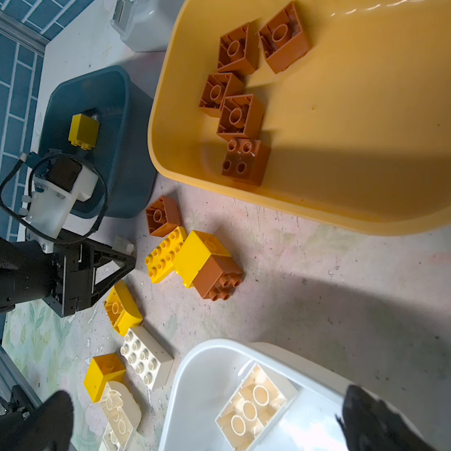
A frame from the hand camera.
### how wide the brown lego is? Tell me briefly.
Just about 41 mm.

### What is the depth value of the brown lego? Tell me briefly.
The depth is 301 mm.

